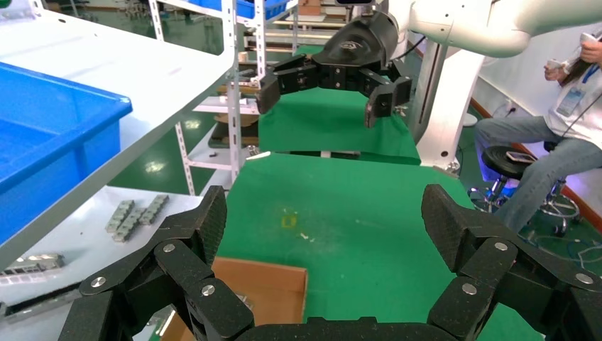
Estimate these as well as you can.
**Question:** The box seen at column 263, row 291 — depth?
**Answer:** Maybe 0.52 meters.

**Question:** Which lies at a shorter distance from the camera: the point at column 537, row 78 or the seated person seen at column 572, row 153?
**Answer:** The seated person seen at column 572, row 153 is closest.

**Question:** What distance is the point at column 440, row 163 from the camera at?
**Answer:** It's about 1.97 meters away.

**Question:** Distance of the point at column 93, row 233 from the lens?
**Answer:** Approximately 0.77 meters.

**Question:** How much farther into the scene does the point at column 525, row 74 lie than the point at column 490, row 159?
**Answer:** Roughly 1.03 meters.

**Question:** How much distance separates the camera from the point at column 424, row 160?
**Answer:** Somewhere near 1.98 meters.

